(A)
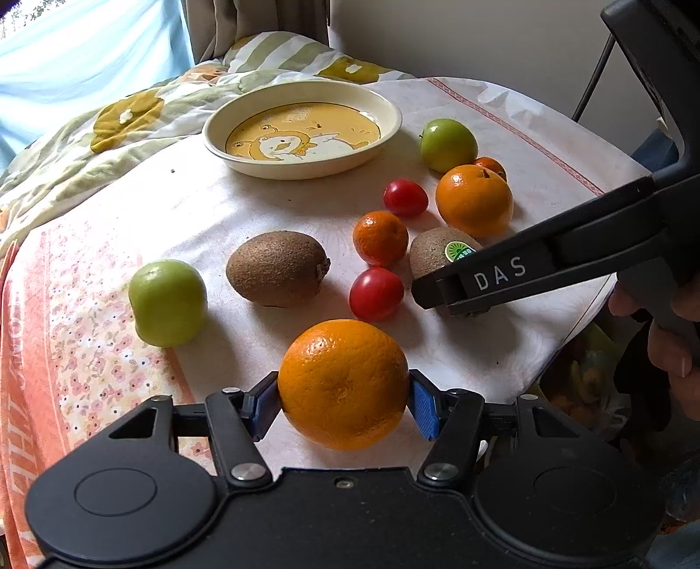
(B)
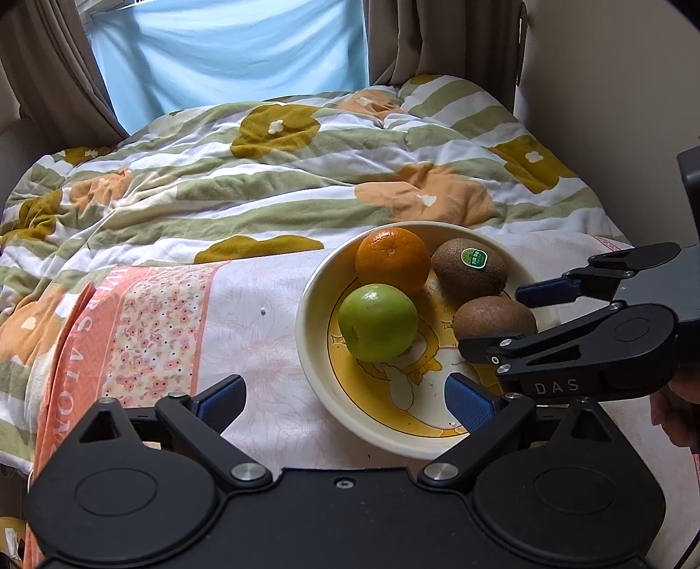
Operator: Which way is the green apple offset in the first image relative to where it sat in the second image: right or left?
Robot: left
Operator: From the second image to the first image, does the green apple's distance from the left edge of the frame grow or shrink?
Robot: shrink
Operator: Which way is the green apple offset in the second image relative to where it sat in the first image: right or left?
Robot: right
